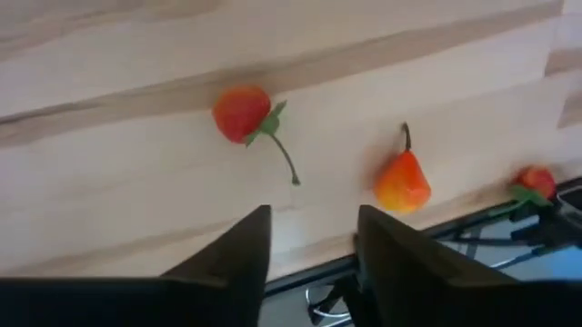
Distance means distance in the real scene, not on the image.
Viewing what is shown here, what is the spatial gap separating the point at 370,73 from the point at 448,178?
0.331 ft

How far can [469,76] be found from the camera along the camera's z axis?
166mm

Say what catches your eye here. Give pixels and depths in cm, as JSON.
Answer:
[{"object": "pear", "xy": [402, 184], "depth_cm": 16.3}, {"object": "strawberry", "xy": [242, 113], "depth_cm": 12.6}]

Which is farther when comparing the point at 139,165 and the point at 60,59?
the point at 139,165

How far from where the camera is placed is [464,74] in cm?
16.4

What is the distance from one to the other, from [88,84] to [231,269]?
107 millimetres

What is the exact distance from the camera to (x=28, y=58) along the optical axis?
11.0 cm

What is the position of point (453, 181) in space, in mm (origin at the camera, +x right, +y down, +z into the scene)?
(111, 10, 202)

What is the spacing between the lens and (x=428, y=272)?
0.202 feet

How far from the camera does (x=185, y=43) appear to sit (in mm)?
121

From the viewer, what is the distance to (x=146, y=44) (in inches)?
4.65

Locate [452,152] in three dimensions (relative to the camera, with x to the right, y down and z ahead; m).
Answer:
(0.103, -0.009, 0.189)

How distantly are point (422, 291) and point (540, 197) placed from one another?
20.6 centimetres

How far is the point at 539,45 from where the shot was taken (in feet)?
0.554

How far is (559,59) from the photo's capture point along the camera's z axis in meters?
0.177

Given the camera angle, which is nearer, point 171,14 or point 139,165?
point 171,14

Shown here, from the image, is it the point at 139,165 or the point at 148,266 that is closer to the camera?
the point at 139,165

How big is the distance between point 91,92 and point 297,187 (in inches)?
4.26
